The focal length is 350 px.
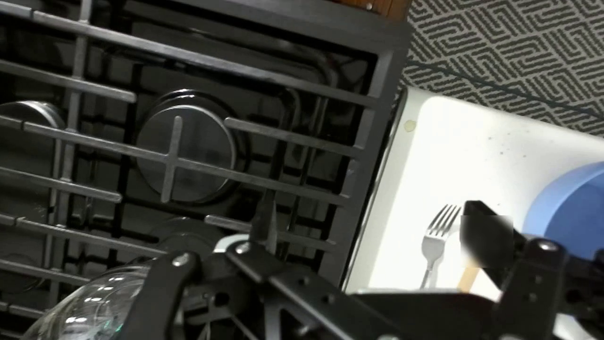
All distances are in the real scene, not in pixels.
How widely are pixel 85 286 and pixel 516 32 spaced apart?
4.236ft

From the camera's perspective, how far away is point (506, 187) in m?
0.380

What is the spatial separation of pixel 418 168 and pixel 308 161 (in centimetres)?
12.0

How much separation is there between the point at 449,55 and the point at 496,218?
3.703 feet

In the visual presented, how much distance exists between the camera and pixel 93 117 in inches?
14.62

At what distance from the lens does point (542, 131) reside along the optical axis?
0.367m

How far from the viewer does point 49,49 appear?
36.3 cm

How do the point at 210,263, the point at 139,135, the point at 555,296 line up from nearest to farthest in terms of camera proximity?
the point at 555,296 < the point at 210,263 < the point at 139,135

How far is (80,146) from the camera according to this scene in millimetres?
368

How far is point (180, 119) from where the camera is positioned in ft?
1.087

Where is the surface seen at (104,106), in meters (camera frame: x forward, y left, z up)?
(0.372, 0.215, 0.071)

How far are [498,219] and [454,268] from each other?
11.74 inches

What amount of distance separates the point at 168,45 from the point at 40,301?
32.4 cm

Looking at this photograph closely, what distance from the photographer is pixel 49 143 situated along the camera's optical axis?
1.228 feet

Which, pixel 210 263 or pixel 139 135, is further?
pixel 139 135

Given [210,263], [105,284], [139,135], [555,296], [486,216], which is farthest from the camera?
[139,135]

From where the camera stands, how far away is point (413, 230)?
0.392m

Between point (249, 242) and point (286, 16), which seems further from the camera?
point (286, 16)

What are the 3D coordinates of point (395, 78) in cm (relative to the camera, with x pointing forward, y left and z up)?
(32.9, -8.6, 8.9)

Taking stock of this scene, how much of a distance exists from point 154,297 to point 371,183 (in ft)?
1.032

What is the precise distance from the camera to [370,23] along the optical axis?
0.325 metres

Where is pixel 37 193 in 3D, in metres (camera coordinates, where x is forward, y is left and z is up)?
(0.386, 0.297, -0.024)

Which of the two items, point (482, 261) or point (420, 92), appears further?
point (420, 92)
